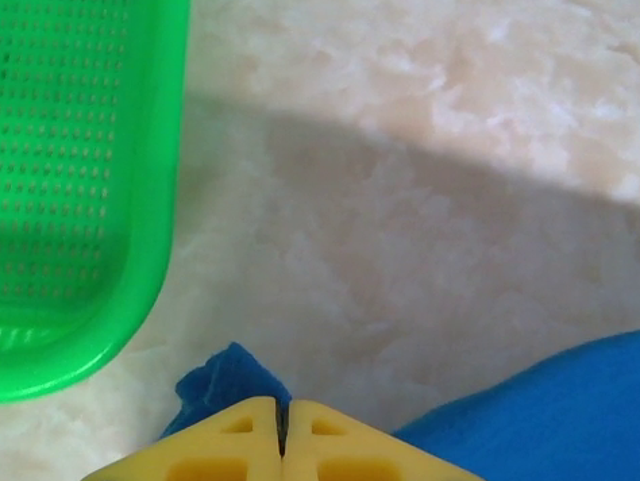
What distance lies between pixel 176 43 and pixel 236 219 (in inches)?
4.63

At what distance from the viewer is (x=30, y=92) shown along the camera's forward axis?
303mm

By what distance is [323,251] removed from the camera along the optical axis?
12.54 inches

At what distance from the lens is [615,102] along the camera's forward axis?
38.1 cm

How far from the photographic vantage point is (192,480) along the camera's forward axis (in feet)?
0.24

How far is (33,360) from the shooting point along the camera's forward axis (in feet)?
0.63

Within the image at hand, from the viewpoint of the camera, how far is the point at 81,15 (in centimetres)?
32.3

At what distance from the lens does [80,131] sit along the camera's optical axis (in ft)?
1.00

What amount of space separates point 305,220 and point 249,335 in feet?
0.25

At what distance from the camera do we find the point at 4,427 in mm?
265

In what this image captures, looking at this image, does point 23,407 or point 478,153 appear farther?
point 478,153

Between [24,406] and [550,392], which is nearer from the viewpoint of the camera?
[24,406]

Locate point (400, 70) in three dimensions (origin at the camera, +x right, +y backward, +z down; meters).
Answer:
(0.053, -0.357, -0.113)

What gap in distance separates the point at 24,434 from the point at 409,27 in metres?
0.34

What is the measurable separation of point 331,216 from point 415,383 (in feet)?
0.35

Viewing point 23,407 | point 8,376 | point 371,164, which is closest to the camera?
point 8,376

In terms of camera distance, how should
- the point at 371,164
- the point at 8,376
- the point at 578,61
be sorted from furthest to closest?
the point at 578,61, the point at 371,164, the point at 8,376

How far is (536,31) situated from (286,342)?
0.919 ft

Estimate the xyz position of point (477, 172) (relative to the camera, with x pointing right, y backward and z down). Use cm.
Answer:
(10.1, -34.9, -4.4)

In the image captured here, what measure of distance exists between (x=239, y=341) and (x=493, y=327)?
0.497ft

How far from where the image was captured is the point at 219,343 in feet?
0.97

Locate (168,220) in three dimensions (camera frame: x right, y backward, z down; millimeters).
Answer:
(-61, -210, -8)

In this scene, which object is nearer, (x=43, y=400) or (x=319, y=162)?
(x=43, y=400)
